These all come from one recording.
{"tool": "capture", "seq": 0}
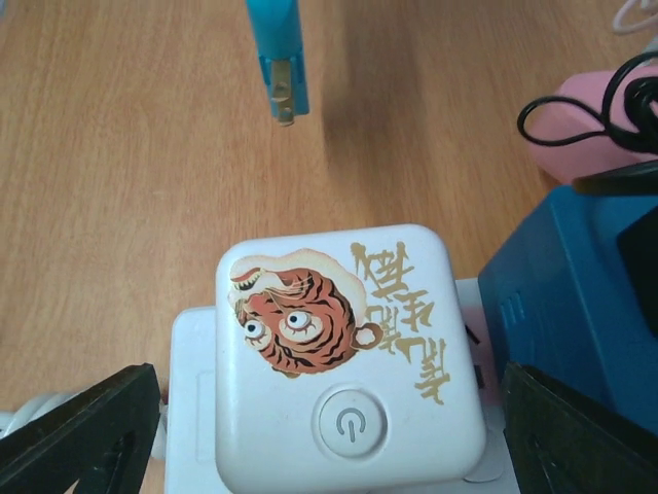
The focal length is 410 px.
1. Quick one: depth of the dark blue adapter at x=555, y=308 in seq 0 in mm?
around 99 mm
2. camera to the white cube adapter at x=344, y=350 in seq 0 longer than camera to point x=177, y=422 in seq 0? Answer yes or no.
no
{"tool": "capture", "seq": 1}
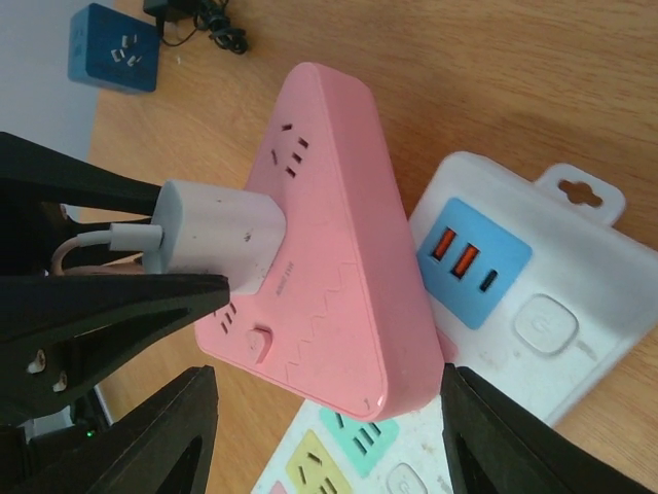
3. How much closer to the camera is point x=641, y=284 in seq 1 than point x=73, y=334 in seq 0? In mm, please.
78 mm
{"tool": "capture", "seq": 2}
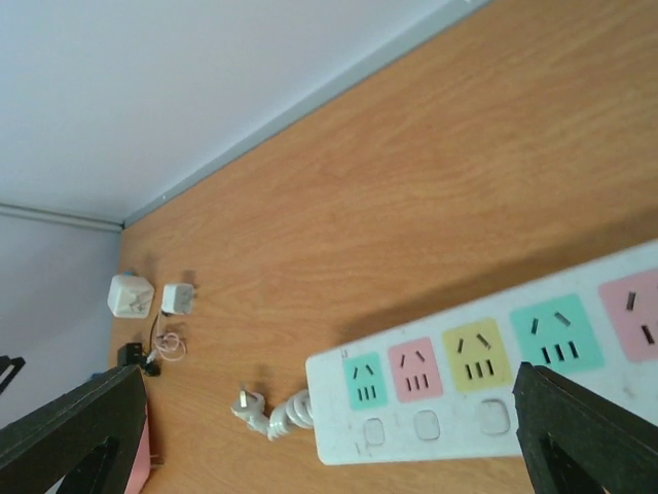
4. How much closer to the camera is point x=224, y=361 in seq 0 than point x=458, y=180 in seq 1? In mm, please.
51 mm
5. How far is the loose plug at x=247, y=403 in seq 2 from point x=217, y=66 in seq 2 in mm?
around 325 mm
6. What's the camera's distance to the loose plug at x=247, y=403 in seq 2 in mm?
around 385 mm
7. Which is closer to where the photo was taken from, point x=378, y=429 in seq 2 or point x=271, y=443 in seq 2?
point x=378, y=429 in seq 2
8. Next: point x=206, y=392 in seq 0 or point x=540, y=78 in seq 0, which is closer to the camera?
point x=206, y=392 in seq 0
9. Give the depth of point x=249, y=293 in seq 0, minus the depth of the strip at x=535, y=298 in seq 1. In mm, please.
-28 mm
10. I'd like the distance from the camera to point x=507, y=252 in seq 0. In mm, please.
around 124 mm
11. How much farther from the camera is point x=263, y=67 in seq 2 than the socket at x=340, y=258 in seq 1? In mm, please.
253 mm
